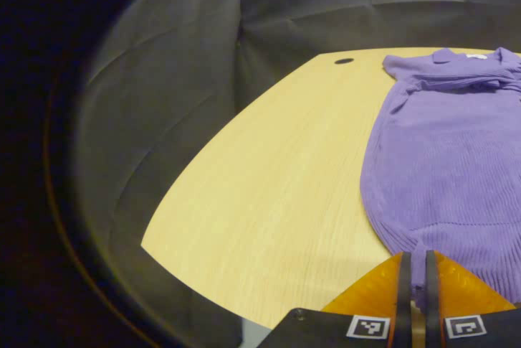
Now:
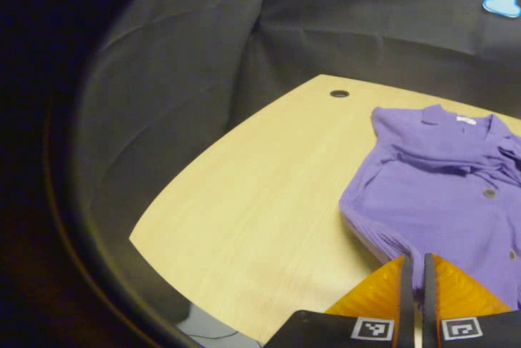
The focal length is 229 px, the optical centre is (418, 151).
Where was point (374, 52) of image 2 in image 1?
[367, 20]
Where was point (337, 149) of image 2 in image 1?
[359, 94]
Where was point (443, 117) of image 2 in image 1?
[453, 56]
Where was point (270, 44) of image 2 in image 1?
[260, 41]
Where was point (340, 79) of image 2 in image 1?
[340, 52]
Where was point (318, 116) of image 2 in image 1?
[326, 81]
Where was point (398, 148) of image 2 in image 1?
[421, 77]
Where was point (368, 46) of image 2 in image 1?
[360, 17]
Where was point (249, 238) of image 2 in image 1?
[277, 190]
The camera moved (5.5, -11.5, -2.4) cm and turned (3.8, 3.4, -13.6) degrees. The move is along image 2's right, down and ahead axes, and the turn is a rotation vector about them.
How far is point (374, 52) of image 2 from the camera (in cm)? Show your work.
In image 1: (367, 20)
Lens distortion: too large to triangulate
Depth ≈ 71.4 cm
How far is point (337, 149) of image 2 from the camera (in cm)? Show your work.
In image 1: (359, 94)
Lens distortion: too large to triangulate
Depth ≈ 43.7 cm
